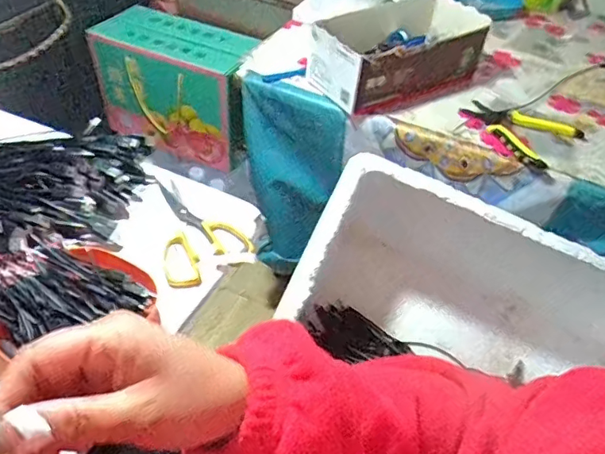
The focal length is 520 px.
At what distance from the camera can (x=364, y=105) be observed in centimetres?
75.7

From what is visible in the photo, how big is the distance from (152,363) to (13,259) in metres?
0.328

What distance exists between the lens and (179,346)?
0.274 metres

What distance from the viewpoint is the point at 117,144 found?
64.0cm

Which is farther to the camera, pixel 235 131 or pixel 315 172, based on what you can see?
pixel 235 131

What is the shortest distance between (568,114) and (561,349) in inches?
14.54

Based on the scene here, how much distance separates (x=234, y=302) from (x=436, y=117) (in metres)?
0.629

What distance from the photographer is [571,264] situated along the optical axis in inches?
26.39

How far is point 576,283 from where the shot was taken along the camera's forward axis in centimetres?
70.1

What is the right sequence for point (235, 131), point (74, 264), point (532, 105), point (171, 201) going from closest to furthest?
1. point (74, 264)
2. point (171, 201)
3. point (532, 105)
4. point (235, 131)

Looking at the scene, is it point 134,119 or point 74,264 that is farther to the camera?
point 134,119

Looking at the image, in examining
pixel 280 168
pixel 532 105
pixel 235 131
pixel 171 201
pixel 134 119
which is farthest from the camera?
pixel 134 119

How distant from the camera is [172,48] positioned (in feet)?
3.388

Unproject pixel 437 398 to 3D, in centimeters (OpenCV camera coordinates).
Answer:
(9.4, 11.9, 36.3)

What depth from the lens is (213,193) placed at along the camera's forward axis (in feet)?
2.174

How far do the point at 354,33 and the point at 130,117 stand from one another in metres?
0.508

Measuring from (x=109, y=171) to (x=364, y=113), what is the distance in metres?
0.371

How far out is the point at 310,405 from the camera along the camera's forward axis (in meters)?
0.287

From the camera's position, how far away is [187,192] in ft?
2.142

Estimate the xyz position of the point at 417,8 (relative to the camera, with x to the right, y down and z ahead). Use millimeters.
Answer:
(203, -387, 921)

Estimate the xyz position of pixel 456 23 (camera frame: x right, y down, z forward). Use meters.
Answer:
(0.241, -0.318, 0.813)

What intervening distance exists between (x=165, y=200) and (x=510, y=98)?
1.788 feet

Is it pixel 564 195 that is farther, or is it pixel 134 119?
pixel 134 119
